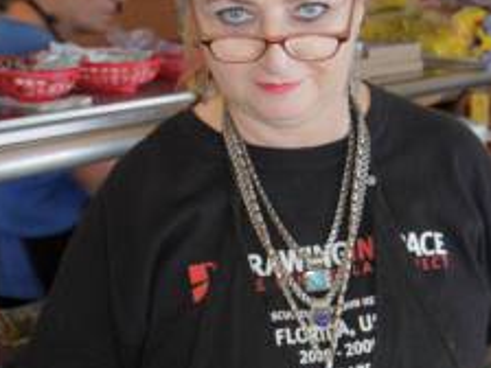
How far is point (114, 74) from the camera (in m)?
1.81
